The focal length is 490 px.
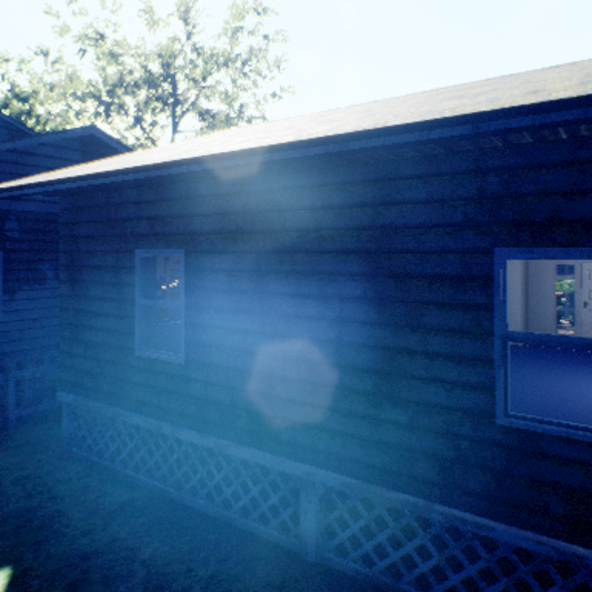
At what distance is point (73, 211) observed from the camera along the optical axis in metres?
8.10

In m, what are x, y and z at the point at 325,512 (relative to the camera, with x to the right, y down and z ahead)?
(0.30, 2.44, 5.96)

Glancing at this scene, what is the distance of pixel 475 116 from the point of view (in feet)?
11.1

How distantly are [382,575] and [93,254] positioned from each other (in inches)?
237

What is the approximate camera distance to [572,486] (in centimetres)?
451

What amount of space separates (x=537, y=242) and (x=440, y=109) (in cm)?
143

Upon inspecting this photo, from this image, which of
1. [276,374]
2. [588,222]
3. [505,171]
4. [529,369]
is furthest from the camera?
[529,369]

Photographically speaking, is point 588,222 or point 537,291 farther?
point 537,291

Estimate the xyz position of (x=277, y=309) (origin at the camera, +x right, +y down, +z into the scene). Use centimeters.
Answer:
(-25, 14, 597)

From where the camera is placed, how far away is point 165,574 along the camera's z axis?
565 cm

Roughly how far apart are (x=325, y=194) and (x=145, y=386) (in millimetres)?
4048

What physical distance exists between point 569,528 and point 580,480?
0.43 metres

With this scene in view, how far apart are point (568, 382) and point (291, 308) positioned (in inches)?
276

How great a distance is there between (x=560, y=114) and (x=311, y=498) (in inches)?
184

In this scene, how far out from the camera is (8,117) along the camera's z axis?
1914cm

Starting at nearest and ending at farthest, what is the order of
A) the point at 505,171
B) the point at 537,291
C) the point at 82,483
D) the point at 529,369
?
the point at 505,171
the point at 82,483
the point at 529,369
the point at 537,291

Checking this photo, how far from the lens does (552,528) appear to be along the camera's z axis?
462cm

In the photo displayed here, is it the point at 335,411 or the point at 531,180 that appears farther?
the point at 335,411

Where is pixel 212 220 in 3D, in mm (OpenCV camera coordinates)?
(-1126, -1029, 6417)

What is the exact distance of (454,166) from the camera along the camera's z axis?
15.6 feet

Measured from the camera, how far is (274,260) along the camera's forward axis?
234 inches

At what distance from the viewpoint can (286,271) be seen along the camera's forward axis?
586 cm

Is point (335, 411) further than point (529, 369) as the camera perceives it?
No
